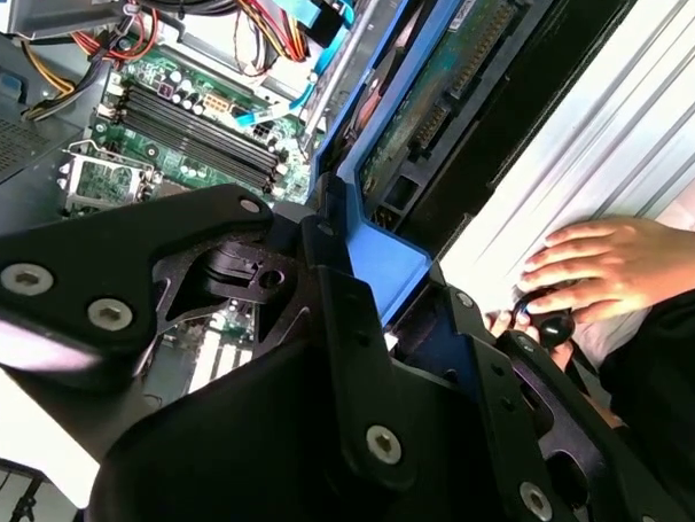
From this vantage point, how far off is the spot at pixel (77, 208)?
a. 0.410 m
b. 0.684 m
a. 0.410 m
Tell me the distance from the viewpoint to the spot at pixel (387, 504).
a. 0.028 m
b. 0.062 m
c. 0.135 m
b. 0.062 m
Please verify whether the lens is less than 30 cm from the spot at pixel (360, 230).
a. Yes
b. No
a. Yes
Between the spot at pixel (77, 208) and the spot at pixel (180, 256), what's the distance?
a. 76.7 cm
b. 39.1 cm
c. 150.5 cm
b. 39.1 cm
